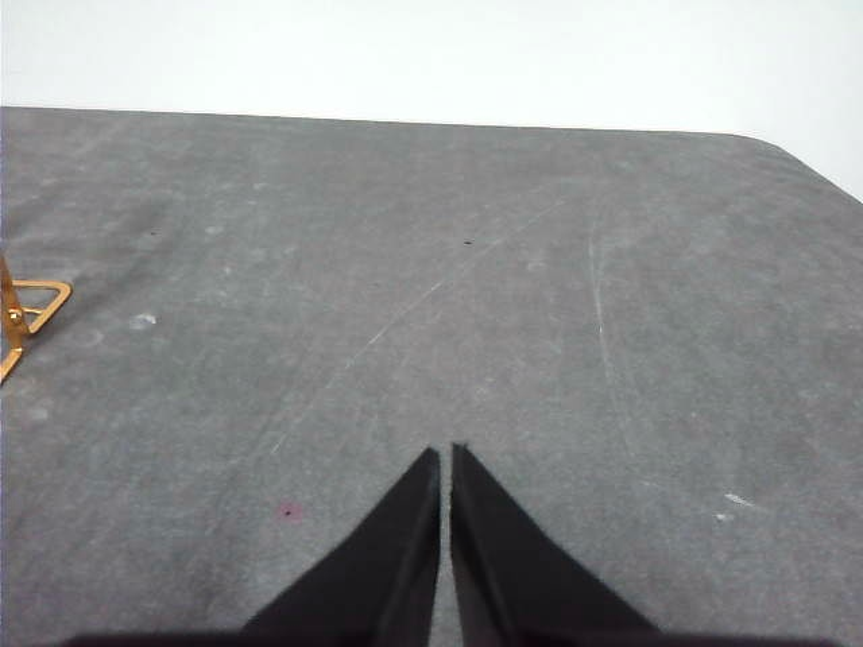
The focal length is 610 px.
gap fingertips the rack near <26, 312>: 13 inches.
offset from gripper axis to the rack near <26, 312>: Left by 10 inches, down by 2 inches.
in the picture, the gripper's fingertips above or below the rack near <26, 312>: Below.
